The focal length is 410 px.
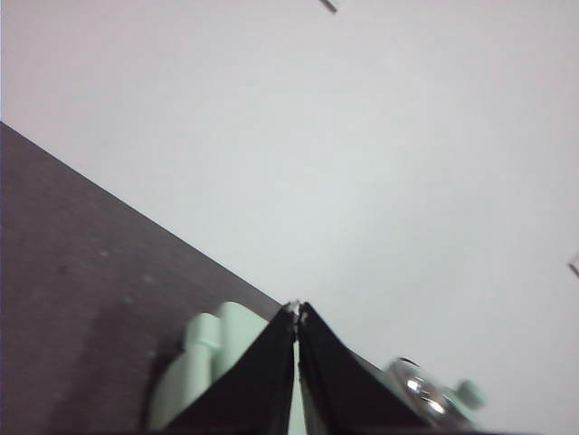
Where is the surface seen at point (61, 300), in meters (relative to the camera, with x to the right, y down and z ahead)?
(-0.223, 0.078, 0.393)

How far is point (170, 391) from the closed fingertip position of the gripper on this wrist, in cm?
25.0

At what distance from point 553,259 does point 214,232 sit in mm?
742

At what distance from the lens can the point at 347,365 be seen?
83mm

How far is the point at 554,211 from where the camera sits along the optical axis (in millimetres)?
872

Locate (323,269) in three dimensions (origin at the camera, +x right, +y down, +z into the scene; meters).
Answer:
(0.054, 0.103, 0.819)

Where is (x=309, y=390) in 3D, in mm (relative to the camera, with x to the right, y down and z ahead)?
(3, 40, 96)

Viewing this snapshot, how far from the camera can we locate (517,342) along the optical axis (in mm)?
985

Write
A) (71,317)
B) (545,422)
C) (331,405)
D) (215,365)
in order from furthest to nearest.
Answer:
1. (545,422)
2. (71,317)
3. (215,365)
4. (331,405)

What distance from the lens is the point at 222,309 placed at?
41.9 cm

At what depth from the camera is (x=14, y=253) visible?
1.314 ft

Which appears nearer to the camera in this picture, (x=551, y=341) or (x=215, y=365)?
(x=215, y=365)

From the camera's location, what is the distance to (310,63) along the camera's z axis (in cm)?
67.8

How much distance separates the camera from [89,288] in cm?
43.8

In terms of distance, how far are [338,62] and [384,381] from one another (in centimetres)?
49.8

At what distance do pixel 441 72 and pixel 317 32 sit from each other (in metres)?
0.233

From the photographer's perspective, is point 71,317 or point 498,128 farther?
point 498,128

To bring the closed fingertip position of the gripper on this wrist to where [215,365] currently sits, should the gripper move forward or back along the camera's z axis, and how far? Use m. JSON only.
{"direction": "forward", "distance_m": 0.222}

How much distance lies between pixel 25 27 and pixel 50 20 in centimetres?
3.6

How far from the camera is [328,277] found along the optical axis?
82.7cm

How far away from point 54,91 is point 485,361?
1.039 meters

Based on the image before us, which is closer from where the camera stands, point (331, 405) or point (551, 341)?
point (331, 405)

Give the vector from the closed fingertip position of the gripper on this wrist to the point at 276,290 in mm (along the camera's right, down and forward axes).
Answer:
(-41, 114, 691)

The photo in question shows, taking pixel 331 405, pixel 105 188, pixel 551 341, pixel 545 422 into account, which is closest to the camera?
pixel 331 405

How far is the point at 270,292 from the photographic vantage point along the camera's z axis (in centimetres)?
81.2

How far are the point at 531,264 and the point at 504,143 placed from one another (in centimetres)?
29.5

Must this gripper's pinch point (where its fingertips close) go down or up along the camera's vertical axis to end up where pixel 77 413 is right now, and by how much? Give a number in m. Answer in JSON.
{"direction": "down", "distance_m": 0.115}
